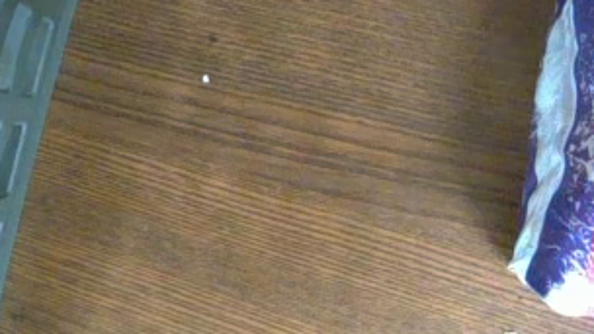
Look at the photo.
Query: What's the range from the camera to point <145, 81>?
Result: about 26.1 cm
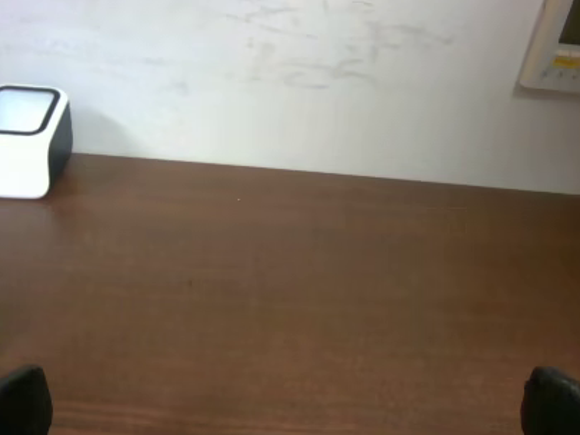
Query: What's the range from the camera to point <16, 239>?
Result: about 42.1 cm
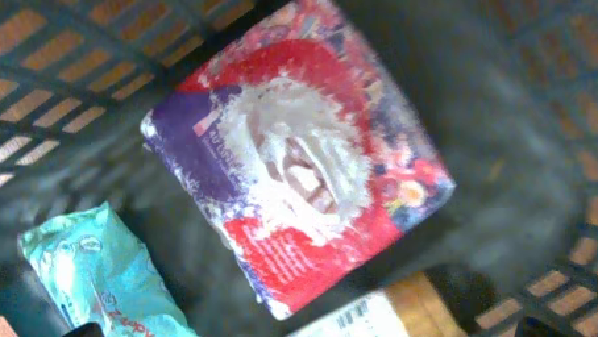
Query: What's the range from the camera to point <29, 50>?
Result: about 17.8 cm
